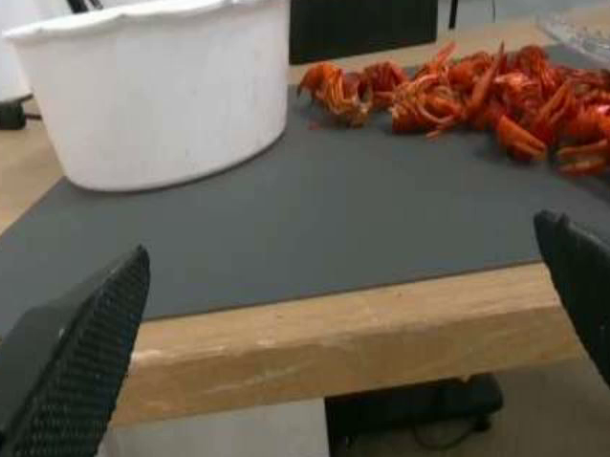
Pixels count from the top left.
Q1. How far does pixel <566, 160> lie from the point of view of this shot?
A1. Depth: 26.6 centimetres.

Q2. How far does pixel <195, 327> lie from the point of view of this shot?
A2. Depth: 20.4 centimetres.

Q3. How far does pixel <201, 172> lie from the point of view of this shot?
A3. Depth: 33.9 centimetres.

Q4. How far does pixel <144, 237> lie from the point of view of this shot?
A4. Depth: 27.8 centimetres.

Q5. How far does pixel <119, 149> lie from the point of view of this shot?
A5. Depth: 31.6 centimetres.

Q6. How far does pixel <159, 204> lie from the point of view of this shot?
A6. Depth: 31.6 centimetres.

